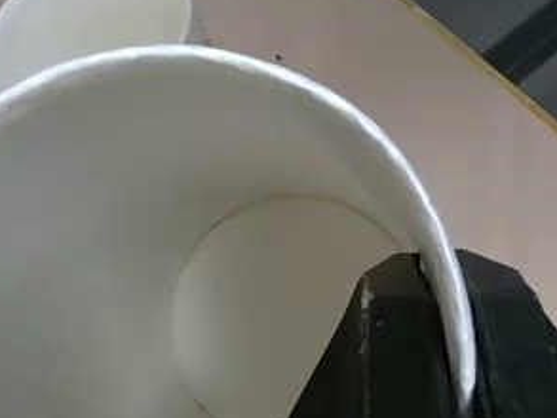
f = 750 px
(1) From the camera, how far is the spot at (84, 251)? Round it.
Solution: Around 12 cm.
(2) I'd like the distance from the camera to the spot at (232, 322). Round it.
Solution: Its depth is about 14 cm.
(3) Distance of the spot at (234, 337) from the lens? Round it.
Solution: Estimated at 14 cm.
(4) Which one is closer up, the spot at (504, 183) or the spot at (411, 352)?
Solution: The spot at (411, 352) is closer.
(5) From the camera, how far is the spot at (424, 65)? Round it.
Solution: 30 cm, roughly.
